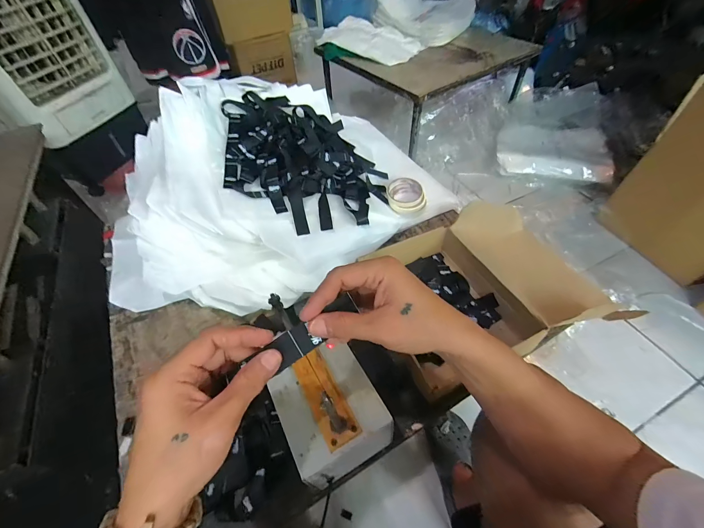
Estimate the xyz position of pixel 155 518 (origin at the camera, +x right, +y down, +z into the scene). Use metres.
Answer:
(-0.120, 0.155, 0.185)

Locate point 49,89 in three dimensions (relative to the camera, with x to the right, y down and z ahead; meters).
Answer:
(-1.011, -0.581, 1.012)

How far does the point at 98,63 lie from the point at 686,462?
2.278 m

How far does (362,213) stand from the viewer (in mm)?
640

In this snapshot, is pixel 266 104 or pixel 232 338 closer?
pixel 232 338

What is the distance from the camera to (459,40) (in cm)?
151.5

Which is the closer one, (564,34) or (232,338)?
(232,338)

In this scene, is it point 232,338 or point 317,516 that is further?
point 317,516

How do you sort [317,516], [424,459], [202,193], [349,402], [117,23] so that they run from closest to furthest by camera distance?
1. [349,402]
2. [202,193]
3. [317,516]
4. [424,459]
5. [117,23]

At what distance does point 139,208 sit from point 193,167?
12.8cm

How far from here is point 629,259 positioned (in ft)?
3.350

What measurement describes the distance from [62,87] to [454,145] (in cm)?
149.9

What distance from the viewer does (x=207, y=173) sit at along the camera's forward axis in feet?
1.977

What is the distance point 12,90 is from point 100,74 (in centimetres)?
28.9

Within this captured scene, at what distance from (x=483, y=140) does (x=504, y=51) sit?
0.360 m

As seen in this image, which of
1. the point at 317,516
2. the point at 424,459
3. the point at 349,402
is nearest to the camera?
the point at 349,402

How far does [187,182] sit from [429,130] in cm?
111.6

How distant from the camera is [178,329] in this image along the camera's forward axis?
1.892 ft

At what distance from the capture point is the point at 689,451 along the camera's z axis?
32.76 inches

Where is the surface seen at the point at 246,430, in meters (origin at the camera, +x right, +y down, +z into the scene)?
(-0.153, 0.243, 0.441)

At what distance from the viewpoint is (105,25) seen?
1.089m

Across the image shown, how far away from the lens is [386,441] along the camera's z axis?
43.4cm

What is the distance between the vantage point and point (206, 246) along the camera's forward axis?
57.7 centimetres
